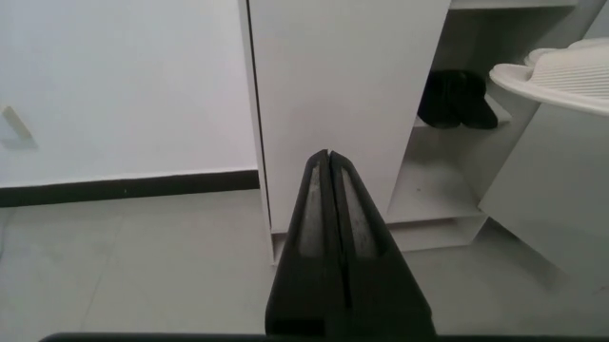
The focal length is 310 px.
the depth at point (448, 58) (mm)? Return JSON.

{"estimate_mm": 811}

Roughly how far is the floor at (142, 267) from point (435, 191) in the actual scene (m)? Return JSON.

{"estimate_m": 0.83}

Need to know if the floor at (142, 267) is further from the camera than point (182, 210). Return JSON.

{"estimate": false}

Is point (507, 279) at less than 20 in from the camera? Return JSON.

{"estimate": false}

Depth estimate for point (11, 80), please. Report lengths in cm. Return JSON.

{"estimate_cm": 70}

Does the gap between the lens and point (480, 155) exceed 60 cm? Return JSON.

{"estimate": true}

